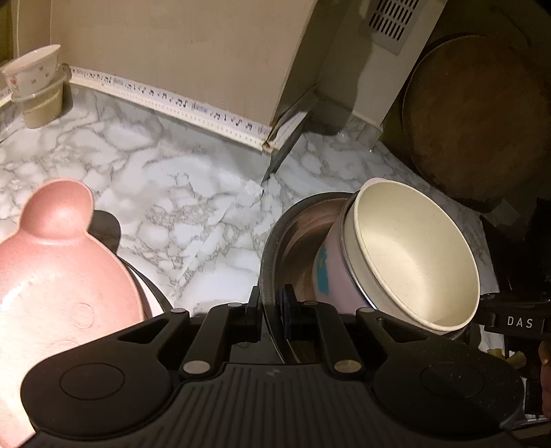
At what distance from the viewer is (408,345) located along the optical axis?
0.065 meters

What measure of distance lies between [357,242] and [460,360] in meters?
0.079

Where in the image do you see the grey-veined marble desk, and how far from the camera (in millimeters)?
(172, 193), 275 millimeters

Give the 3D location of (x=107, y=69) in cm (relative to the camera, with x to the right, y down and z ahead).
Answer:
(-24.9, -24.1, 27.3)

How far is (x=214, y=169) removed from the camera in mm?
315

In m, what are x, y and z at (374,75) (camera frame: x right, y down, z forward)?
(0.184, -0.276, 0.378)

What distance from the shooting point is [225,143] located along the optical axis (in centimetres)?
28.8

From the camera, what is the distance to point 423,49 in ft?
1.017

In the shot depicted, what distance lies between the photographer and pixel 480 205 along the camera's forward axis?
19.73 inches

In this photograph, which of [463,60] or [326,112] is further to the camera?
[326,112]

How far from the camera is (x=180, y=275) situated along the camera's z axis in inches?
8.75

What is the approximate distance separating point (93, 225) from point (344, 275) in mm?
242

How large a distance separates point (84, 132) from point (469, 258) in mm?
488

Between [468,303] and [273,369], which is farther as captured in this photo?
[468,303]

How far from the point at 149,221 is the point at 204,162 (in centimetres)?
11.2

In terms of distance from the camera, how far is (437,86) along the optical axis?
0.336 meters

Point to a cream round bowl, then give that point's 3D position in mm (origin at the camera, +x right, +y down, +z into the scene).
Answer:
(417, 255), at (116, 21, 184)

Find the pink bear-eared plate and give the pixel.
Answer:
(52, 276)

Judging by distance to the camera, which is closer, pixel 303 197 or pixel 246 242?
pixel 246 242

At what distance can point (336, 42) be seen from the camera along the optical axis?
0.358 m
